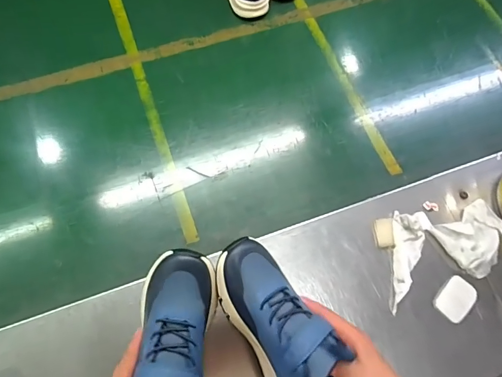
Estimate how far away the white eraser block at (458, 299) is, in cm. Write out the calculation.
Endpoints: (469, 283), (444, 316)
Actual size ≈ 5.8 cm
Size in the image = √((469 − 444)² + (316 − 283)²) = 41 px
Focal length ≈ 370 px
Distance = focal length × actual size ÷ size in the image = 370 × 5.8 ÷ 41 = 52.3 cm
